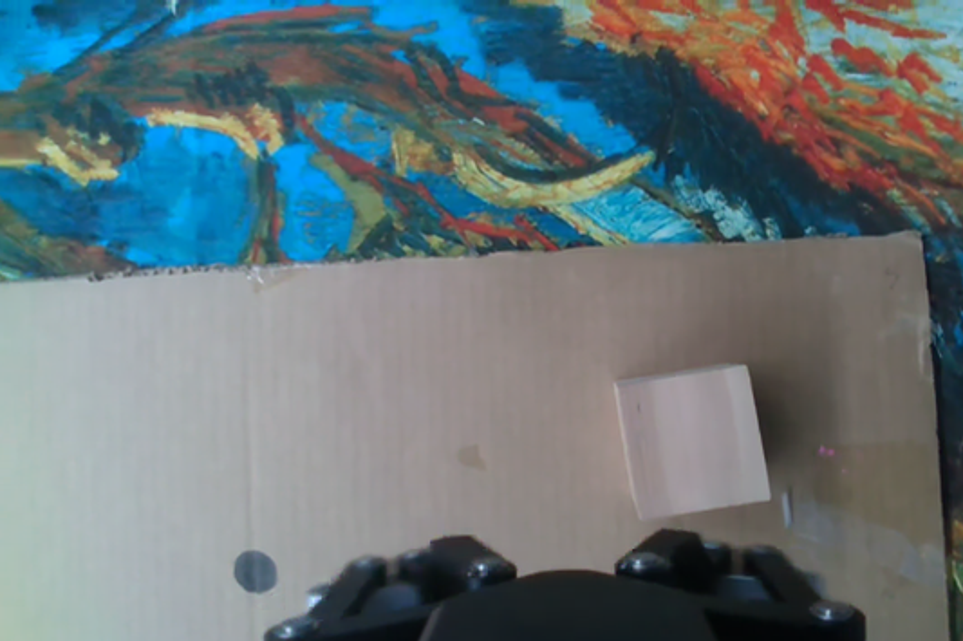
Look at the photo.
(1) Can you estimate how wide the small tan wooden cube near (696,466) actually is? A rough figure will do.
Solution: 6 centimeters
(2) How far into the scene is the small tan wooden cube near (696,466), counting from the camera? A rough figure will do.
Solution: 36 centimeters
